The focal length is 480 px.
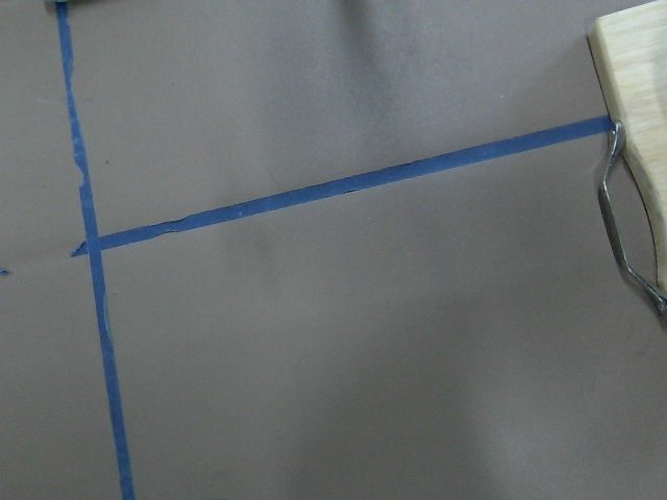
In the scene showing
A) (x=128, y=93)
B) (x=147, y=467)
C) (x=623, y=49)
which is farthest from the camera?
(x=128, y=93)

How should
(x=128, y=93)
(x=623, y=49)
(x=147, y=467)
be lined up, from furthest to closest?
(x=128, y=93) → (x=147, y=467) → (x=623, y=49)

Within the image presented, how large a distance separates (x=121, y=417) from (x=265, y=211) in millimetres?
176

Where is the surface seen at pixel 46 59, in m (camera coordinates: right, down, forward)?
(-0.221, -0.145, 0.367)

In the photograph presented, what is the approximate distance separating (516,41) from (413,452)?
268mm

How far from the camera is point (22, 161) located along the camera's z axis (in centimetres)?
36.5

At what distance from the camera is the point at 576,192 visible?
0.963 ft

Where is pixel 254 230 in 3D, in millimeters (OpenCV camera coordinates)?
(-55, -12, 329)

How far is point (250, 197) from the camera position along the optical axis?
331 mm

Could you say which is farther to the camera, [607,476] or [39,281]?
[39,281]

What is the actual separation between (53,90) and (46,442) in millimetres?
261

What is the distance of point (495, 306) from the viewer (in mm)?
298

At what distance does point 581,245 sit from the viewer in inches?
11.46

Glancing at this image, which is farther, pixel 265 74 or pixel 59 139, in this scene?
pixel 59 139

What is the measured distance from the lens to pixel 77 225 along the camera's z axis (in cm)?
35.3

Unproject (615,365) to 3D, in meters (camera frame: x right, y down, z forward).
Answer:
(0.165, 0.069, 0.283)

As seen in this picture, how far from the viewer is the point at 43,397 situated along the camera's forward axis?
0.349m

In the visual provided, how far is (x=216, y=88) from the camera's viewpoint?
341mm

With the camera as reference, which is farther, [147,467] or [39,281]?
[39,281]

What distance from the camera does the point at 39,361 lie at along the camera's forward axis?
0.351 metres

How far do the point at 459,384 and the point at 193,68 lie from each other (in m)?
0.282

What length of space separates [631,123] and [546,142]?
0.149ft

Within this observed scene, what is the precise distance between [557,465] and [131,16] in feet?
1.375
